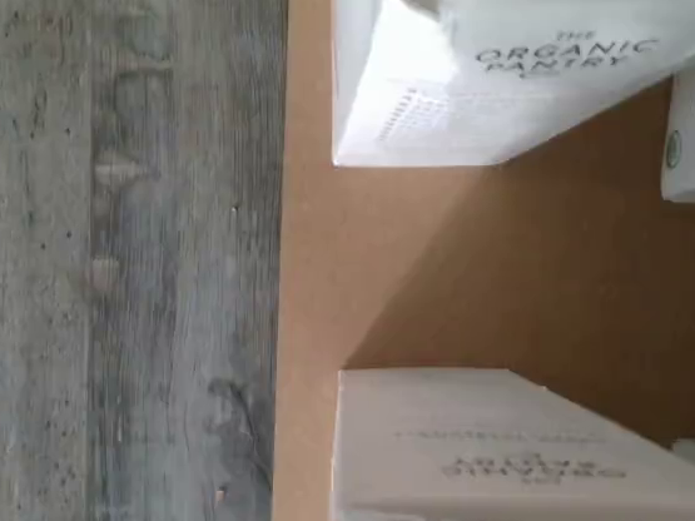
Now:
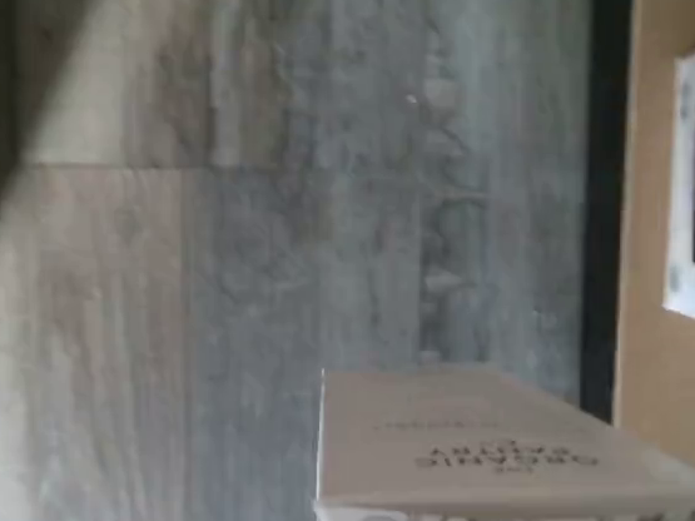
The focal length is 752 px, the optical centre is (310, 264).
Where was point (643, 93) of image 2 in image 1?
out of view
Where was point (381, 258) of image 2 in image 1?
[40, 140]
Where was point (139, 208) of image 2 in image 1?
out of view
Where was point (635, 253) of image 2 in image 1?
[300, 92]
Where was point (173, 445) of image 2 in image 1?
out of view
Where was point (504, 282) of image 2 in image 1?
[196, 172]
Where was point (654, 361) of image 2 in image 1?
[328, 231]
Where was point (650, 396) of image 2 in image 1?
[324, 277]
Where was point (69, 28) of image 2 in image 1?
out of view
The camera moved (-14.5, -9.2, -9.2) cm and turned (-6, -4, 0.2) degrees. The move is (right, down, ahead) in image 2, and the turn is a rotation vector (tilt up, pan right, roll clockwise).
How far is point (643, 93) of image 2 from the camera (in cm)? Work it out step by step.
In image 1: out of view, so can't triangulate
Depth ≈ 37.1 cm
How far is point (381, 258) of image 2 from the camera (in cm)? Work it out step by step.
In image 1: (40, 140)
Lens distortion: small
With the camera's turn undone = (40, 140) rotated by (6, 4, -0.2) degrees = (92, 62)
Disparity in x = 92 - 381 = -289 px
Pixels from centre = 92 - 310 = -218 px
Depth = (focal length * move right - pixels from centre * move ahead) / disparity = (752 * (-14.5) - (-218) * (-9.2)) / (-289) = (-10904 - 2005.6) / (-289) = -12909.6 / (-289) = 44.7 cm
